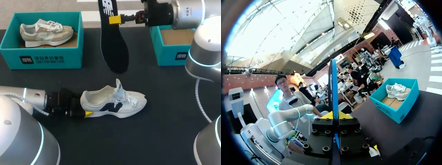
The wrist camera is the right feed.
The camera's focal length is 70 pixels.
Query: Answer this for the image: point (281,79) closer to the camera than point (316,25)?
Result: Yes
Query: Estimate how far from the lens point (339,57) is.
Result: 7.18 m
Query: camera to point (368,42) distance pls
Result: 5.62 m
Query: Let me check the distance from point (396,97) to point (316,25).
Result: 5.46 m
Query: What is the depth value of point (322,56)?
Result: 6.76 m
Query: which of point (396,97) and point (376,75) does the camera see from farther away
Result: Point (376,75)
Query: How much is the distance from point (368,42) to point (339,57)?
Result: 3.31 m
